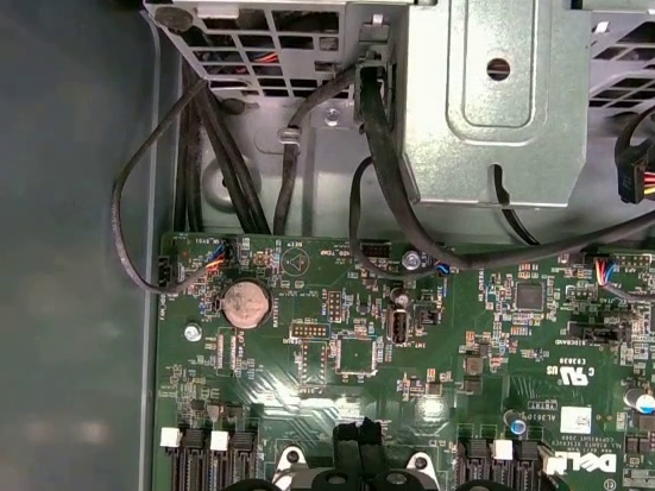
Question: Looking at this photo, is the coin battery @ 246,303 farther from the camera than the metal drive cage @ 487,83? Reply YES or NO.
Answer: YES

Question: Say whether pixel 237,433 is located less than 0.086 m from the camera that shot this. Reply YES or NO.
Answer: NO

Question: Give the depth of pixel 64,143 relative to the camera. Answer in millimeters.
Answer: Looks like 140 mm.

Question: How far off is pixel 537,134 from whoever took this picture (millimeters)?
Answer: Approximately 124 mm.

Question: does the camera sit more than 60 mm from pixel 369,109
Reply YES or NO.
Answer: YES

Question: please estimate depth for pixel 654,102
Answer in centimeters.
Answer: It's roughly 19.9 cm from the lens.

